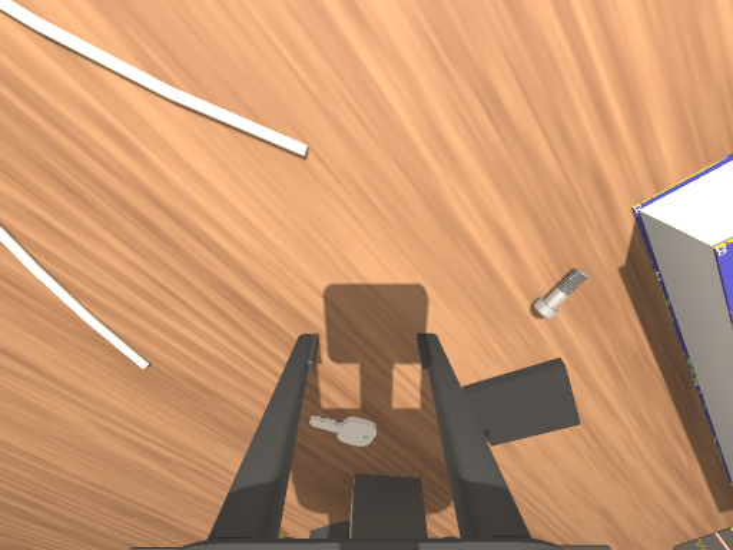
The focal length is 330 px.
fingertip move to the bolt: Right 3.1 inches / up 1.2 inches / back 0.3 inches
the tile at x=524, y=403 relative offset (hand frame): Right 3.3 inches / down 1.6 inches / back 0.2 inches
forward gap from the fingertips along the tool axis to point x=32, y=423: 0.3 inches
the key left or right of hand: Left
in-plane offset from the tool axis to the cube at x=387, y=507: Right 0.5 inches / down 4.9 inches
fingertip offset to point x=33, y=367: Left 7.0 inches / down 1.0 inches / forward 0.3 inches
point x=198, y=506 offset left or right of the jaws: Left 5.1 inches
